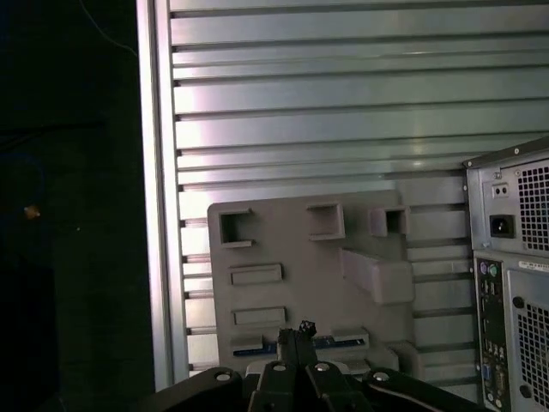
Prompt: Depth order question: does the spot at (90,16) come after the spot at (457,63) going away from the camera? Answer in JSON.
Response: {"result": true}

Prompt: How far is the grey fixture plate located at (292,249) from me, looking through this camera, in mm? Answer in JSON.
Response: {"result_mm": 373}

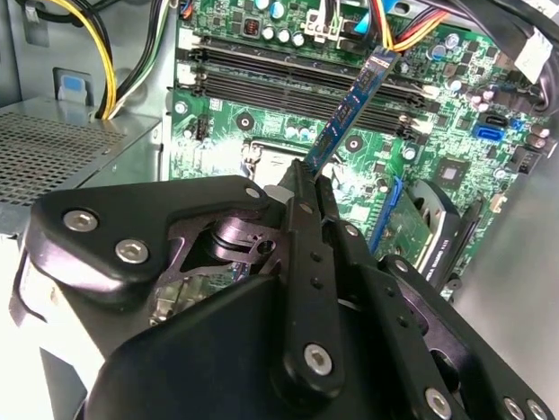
Prompt: Depth order question: does the spot at (126,35) come after the grey power-supply box located at (57,148) going away from the camera? Answer in JSON.
Response: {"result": true}

Prompt: How far is the spot at (527,118) from me, looking through this camera, in mm? Answer in JSON.
Response: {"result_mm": 229}

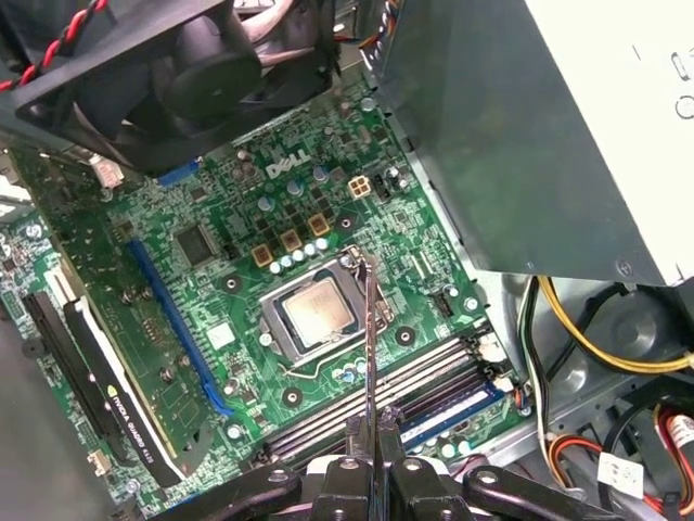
Prompt: Depth order question: does the processor socket located at (315,315) come after the grey power-supply box located at (542,130) going away from the camera? Answer in JSON.
Response: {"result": true}

Prompt: How far is the spot at (460,239) from me, looking through this camera, in mm? Answer in JSON.
Response: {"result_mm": 265}

